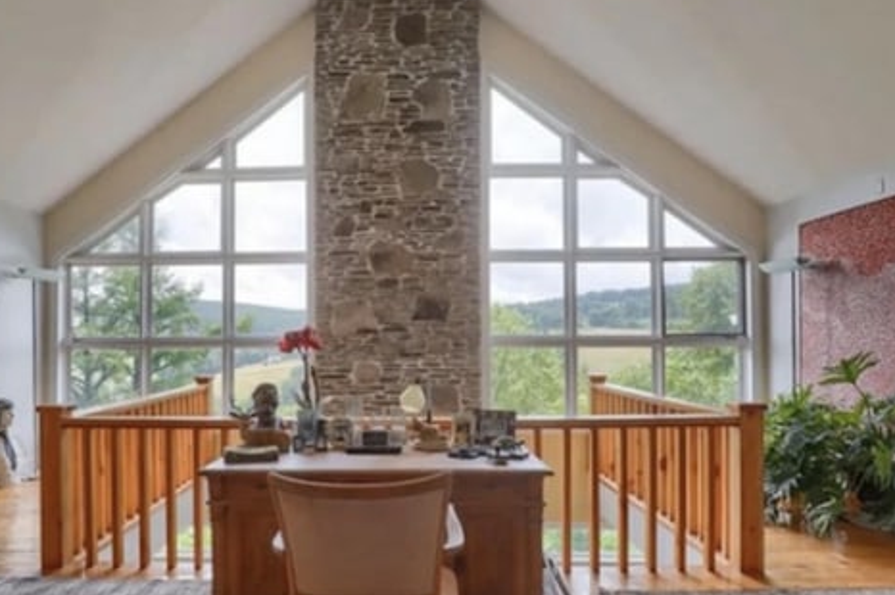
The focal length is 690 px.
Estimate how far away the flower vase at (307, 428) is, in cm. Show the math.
Opposite edges: (306, 407), (305, 451)
Actual size ≈ 20.2 cm
Size in pixels = √((306 - 305)² + (451 - 407)²) = 44 px
Distance from the camera = focal length · actual size / size in pixels = 690 · 20.2 / 44 = 316.8 cm
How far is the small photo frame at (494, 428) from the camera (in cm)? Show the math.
Opposite edges: (473, 426), (516, 426)
Actual size ≈ 19.9 cm
Size in pixels = 516 - 473 = 43 px
Distance from the camera = focal length · actual size / size in pixels = 690 · 19.9 / 43 = 319.3 cm
